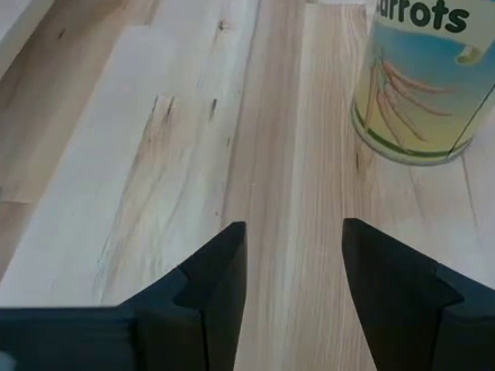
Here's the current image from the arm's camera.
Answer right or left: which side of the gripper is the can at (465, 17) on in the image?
Right.
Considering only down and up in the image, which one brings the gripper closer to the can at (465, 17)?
Up.
